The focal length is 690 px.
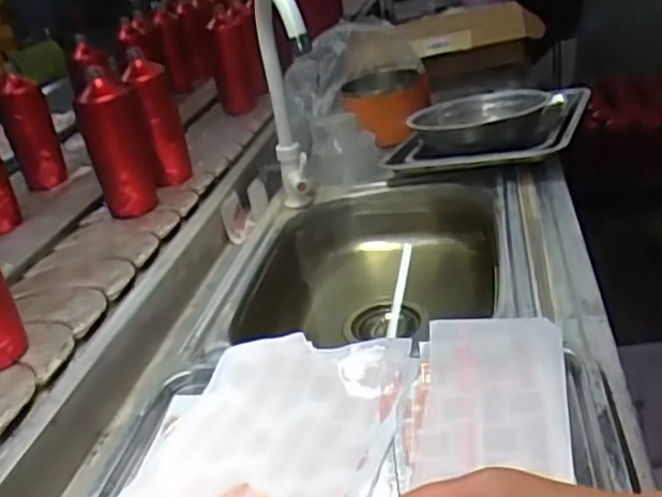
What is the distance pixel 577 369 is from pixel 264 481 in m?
0.260

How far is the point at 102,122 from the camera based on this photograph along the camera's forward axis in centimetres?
95.6

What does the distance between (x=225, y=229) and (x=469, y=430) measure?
577 mm

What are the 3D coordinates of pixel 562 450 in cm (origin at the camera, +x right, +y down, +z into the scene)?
(15.8, 13.8, 46.7)

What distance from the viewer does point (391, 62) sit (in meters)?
1.289

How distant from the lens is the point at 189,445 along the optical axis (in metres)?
0.557

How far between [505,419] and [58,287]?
0.569 metres

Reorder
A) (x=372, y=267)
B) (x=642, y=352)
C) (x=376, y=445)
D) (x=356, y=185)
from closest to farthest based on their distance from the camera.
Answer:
(x=376, y=445) → (x=372, y=267) → (x=356, y=185) → (x=642, y=352)

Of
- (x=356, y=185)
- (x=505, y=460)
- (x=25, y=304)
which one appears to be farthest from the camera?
(x=356, y=185)

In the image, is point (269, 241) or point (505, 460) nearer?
point (505, 460)

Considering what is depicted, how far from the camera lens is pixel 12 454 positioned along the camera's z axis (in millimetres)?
545

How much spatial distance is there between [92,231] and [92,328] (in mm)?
278

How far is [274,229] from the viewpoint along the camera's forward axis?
93.1 centimetres

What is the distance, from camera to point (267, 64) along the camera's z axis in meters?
0.871

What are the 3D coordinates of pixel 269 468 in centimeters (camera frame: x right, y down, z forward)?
(-4.7, 16.9, 51.8)

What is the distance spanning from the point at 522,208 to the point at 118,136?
56.1 cm

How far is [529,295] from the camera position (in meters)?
0.683

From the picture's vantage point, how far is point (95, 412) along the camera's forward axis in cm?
65.7

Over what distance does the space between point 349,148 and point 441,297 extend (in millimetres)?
255

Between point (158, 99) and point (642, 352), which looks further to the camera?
point (642, 352)

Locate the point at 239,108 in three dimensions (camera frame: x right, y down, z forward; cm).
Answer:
(-21.4, -32.5, 160.9)

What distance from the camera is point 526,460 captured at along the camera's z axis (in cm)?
46.5

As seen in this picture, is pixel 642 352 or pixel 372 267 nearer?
pixel 372 267
